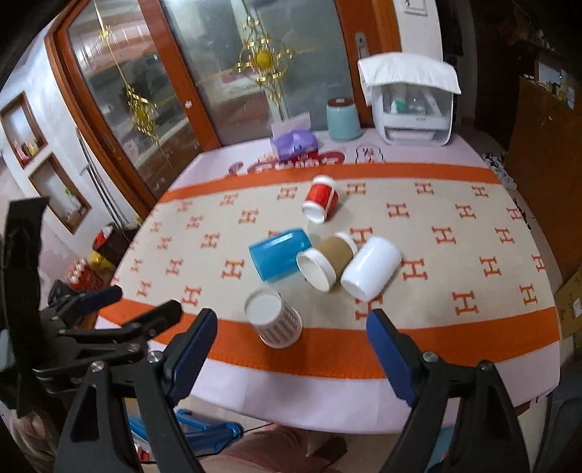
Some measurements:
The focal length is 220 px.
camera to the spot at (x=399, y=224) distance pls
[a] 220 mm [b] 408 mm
[b]
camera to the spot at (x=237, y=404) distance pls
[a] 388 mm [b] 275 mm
[b]
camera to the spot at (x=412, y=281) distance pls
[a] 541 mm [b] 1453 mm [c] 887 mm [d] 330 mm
[d]
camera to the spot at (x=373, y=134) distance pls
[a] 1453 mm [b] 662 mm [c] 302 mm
[b]
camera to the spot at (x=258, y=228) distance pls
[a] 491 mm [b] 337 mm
[a]
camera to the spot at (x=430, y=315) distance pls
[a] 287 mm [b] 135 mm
[a]
